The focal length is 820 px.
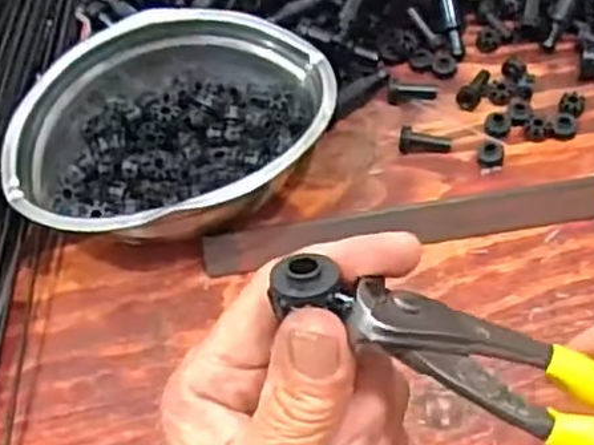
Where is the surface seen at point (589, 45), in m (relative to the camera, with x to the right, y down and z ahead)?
(0.222, -0.135, 0.603)

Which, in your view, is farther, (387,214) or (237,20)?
(237,20)

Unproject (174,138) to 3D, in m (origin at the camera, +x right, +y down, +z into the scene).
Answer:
(-0.085, -0.059, 0.597)

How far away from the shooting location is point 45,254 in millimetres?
569

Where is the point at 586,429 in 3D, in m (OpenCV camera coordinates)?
(0.074, 0.053, 0.201)

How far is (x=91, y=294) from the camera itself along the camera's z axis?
55.5 centimetres

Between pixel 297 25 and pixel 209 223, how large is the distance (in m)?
0.186

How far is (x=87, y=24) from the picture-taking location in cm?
66.8

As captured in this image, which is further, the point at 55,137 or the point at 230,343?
the point at 55,137

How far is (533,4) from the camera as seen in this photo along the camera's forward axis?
2.100 feet

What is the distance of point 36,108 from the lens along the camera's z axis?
571mm

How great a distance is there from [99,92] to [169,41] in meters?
0.069

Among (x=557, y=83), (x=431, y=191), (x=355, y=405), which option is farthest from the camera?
(x=557, y=83)

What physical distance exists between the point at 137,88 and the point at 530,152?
293 mm

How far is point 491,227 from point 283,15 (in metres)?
0.244

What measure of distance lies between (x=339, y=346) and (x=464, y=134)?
1.331 ft

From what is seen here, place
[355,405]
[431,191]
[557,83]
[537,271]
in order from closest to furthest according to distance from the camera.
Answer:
[355,405]
[537,271]
[431,191]
[557,83]

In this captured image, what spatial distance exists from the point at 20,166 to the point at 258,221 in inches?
6.17

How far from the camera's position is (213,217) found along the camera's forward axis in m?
0.558

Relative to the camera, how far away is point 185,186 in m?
0.562

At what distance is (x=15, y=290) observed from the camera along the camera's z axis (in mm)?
549

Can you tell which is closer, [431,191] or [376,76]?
[431,191]

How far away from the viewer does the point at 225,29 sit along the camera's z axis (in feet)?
1.999
